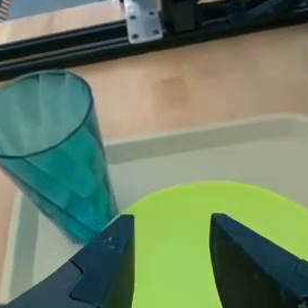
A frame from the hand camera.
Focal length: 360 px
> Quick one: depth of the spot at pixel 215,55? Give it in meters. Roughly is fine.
Somewhere near 0.52 meters.
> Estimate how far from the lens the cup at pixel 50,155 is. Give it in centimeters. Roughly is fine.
Roughly 24 centimeters from the viewpoint.
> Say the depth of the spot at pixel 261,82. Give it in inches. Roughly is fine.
Looks like 18 inches.
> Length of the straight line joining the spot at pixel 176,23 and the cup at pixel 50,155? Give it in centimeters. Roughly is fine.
approx 35 centimeters
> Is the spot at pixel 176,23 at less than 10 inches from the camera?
no
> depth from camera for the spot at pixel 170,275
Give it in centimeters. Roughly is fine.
Roughly 32 centimeters from the viewpoint.
